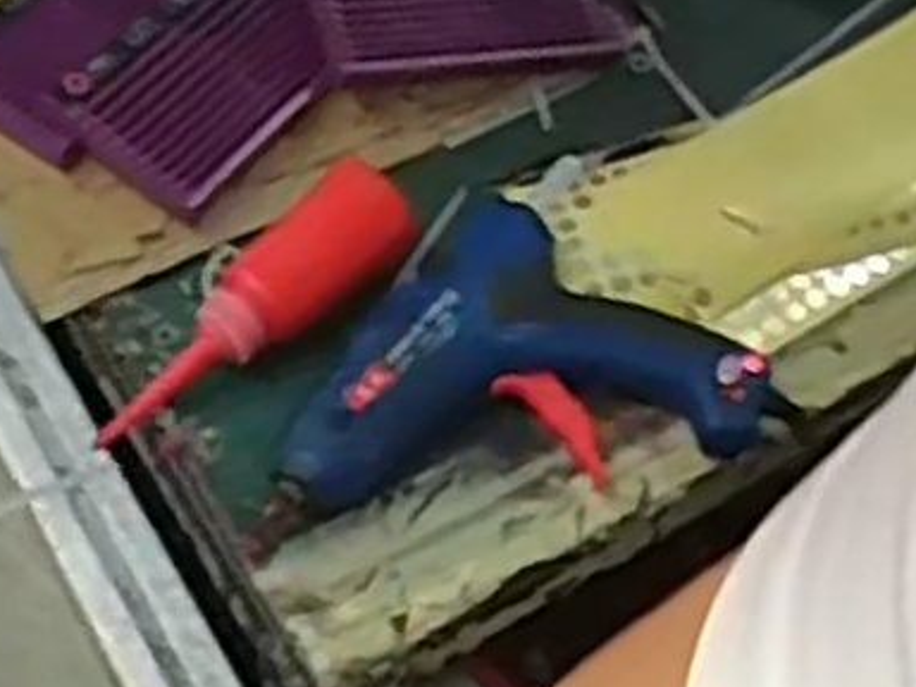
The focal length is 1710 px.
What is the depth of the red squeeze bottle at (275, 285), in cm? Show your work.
Opposite edges: (104, 447), (393, 180)
Real span ≈ 16.8 cm
Span in pixels = √((393 − 104)² + (447 − 180)²) = 393 px
Distance from the camera = focal length × real span / span in pixels = 1710 × 16.8 / 393 = 73.1 cm
